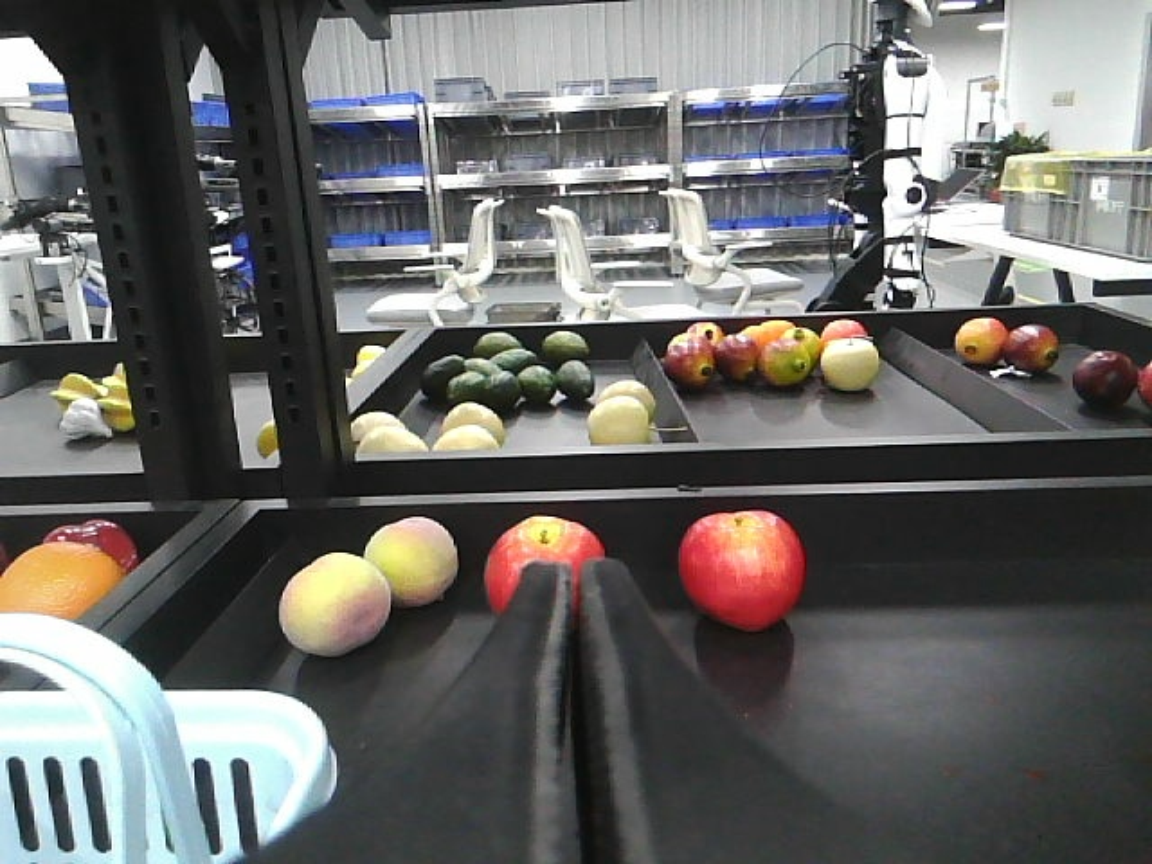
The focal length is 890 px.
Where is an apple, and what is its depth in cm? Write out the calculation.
Location: (742, 558)
Endpoints: (679, 570), (805, 570)
Size in pixels = 805 - 679 = 126 px
True size ≈ 9.7 cm
Depth = focal length × true size / size in pixels = 890 × 9.7 / 126 = 68.5 cm
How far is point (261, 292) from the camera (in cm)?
80.1
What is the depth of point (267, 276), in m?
0.795
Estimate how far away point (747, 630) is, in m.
0.691
